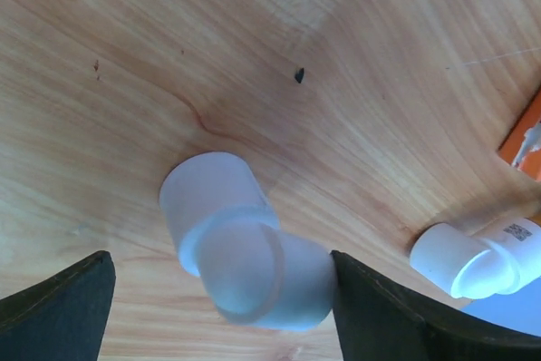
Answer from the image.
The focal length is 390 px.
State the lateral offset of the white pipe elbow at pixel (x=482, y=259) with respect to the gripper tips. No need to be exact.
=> My estimate is 6 inches to the right.
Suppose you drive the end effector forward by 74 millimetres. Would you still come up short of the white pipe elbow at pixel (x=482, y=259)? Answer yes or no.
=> No.
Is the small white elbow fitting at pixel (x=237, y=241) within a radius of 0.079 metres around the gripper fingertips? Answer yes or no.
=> Yes.
